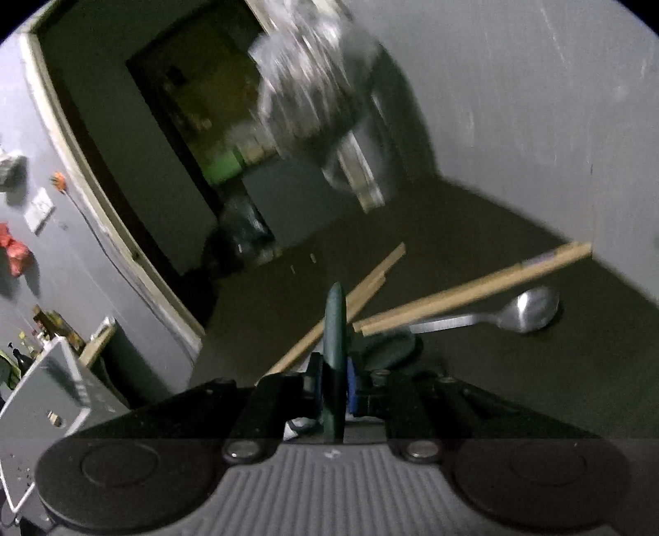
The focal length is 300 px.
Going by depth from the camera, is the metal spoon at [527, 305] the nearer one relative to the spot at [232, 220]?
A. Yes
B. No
A. Yes
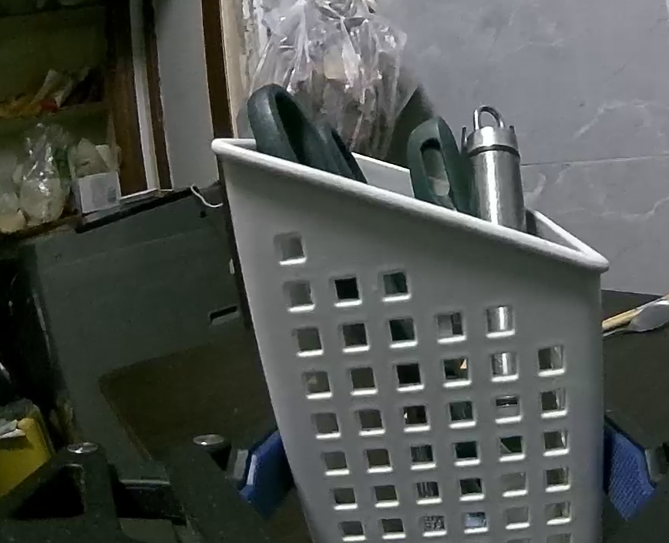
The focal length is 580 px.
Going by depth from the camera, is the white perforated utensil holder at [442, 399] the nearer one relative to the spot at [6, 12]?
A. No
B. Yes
B. Yes
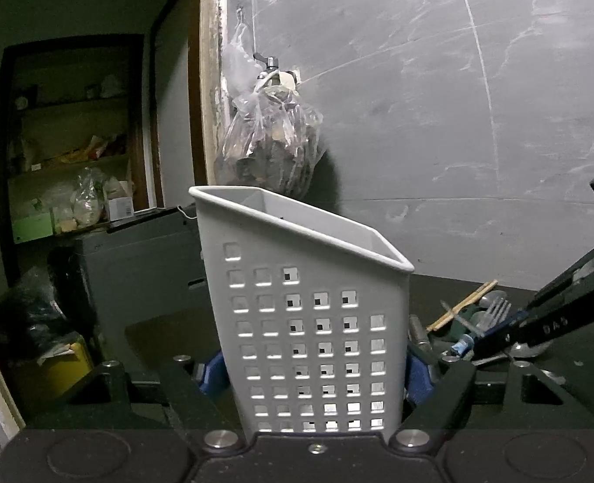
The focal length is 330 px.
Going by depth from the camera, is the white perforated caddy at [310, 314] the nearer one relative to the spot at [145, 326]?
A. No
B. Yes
B. Yes
